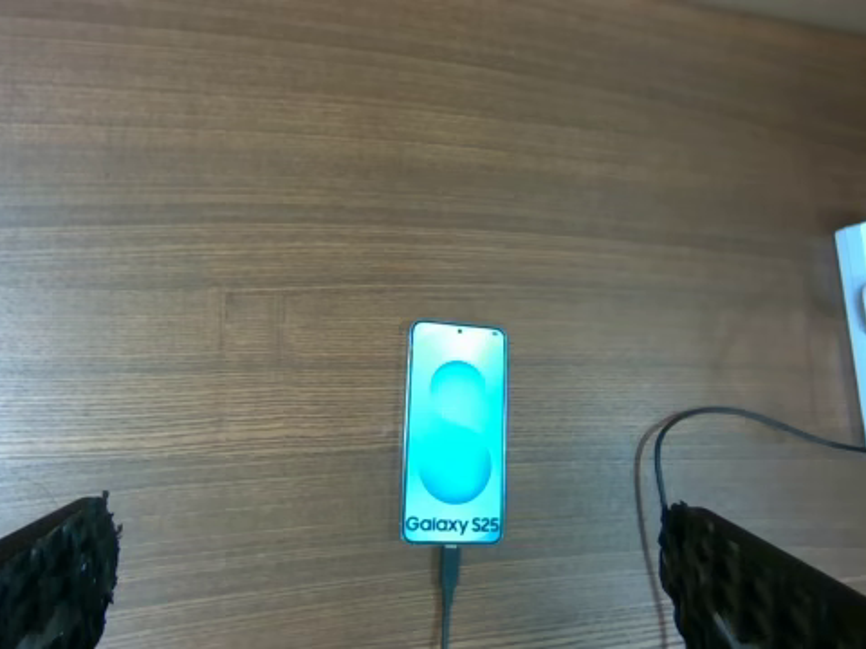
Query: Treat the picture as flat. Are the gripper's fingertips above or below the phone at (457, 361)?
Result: below
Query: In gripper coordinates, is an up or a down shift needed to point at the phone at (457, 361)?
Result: down
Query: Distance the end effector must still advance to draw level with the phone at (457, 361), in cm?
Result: ~28.1 centimetres
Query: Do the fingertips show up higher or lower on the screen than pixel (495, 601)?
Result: higher
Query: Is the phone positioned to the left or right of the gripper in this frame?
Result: right
